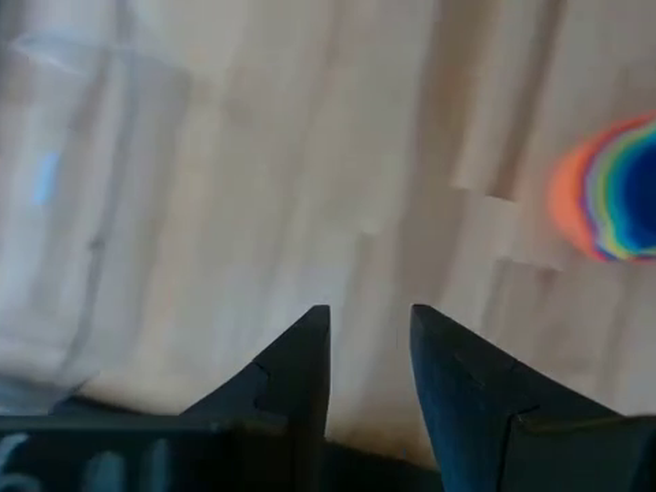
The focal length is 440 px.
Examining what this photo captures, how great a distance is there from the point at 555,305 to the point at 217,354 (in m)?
0.251

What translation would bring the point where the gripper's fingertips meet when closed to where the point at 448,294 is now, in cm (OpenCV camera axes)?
(7.6, 1.5, 21.1)

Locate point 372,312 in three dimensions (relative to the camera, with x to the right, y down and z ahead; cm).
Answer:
(3.3, 4.9, 32.4)

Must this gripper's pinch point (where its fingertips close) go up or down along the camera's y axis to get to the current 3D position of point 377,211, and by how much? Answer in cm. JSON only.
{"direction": "up", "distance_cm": 4.5}

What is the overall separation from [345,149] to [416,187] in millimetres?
58

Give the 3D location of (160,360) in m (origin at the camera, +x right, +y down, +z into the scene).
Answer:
(-0.127, 0.087, 0.337)

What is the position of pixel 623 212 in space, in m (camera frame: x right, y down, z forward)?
(0.164, -0.019, 0.241)

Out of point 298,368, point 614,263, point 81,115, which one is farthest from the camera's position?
point 81,115

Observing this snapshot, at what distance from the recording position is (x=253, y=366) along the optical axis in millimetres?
72

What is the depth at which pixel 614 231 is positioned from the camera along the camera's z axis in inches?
9.68

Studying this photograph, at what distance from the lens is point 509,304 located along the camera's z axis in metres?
0.317

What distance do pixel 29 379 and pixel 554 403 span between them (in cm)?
39.5

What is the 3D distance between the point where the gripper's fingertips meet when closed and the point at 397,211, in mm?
220

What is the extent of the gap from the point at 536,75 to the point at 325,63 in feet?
0.493

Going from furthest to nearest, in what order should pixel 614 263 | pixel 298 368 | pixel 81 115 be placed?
pixel 81 115 → pixel 614 263 → pixel 298 368

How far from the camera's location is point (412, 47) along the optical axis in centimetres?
31.7

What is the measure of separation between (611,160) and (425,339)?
0.223 meters

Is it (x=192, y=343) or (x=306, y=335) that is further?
(x=192, y=343)

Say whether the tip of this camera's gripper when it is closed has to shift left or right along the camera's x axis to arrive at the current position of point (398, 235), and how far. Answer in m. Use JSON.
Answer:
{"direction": "right", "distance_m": 0.039}

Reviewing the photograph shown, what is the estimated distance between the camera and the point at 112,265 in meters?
0.337

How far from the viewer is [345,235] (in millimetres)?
324

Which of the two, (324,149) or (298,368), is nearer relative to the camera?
(298,368)

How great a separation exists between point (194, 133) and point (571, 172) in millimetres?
264

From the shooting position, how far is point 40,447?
0.116 feet

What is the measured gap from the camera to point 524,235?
1.033ft

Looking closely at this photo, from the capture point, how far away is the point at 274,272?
0.329 meters
